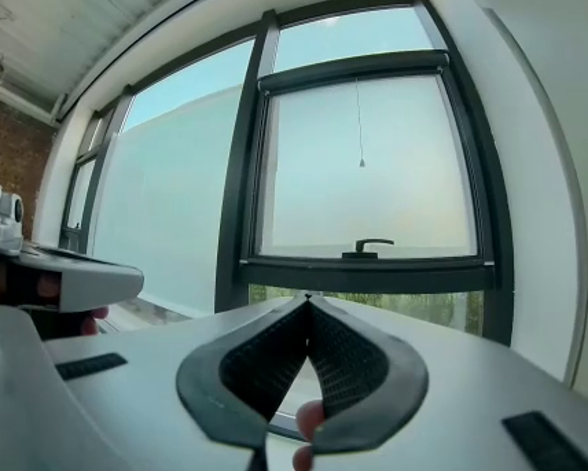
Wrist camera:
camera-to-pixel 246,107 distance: 0.782 m
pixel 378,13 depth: 0.718 m
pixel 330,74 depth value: 0.679 m
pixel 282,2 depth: 0.784 m
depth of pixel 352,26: 0.768 m
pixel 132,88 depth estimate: 1.461 m
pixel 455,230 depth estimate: 0.584 m
